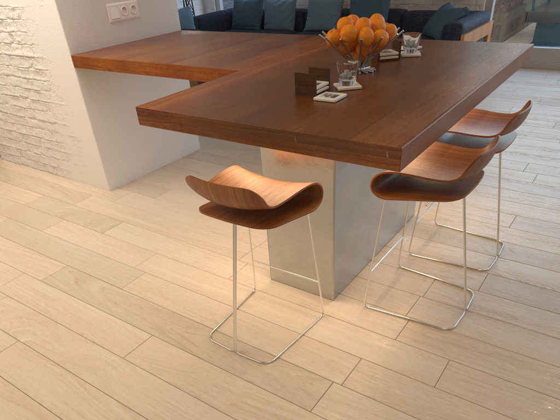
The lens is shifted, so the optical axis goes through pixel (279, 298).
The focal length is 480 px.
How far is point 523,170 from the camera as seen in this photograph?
342 cm

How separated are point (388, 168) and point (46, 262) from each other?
2170 mm

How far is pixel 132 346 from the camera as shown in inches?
84.0

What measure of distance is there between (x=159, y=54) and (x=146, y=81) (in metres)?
0.75

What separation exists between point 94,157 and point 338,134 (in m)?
2.53

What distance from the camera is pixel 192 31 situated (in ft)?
11.6

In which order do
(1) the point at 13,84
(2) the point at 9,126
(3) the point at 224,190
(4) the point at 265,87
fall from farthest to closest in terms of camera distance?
(2) the point at 9,126 → (1) the point at 13,84 → (4) the point at 265,87 → (3) the point at 224,190

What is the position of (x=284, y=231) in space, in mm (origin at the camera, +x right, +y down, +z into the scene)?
(19, -321, 2256)

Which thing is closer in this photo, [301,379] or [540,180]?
[301,379]

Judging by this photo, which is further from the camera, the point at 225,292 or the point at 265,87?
the point at 225,292

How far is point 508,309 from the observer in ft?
7.18

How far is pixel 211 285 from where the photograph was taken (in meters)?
2.48

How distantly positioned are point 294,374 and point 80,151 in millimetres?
2589

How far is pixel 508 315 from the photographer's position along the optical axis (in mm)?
2152

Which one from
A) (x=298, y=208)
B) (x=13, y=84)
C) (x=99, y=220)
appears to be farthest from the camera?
(x=13, y=84)

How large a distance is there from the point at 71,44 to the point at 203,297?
1929 mm

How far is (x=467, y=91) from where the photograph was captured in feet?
5.90

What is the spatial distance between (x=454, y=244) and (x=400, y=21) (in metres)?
4.58

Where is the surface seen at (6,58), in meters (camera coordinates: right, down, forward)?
(-1.96, -1.72, 3.42)

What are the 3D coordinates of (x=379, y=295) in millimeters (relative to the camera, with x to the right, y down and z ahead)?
(486, -19, 2333)

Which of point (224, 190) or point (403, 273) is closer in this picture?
point (224, 190)

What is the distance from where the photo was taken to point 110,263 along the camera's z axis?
272cm

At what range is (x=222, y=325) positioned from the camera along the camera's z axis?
7.27 ft
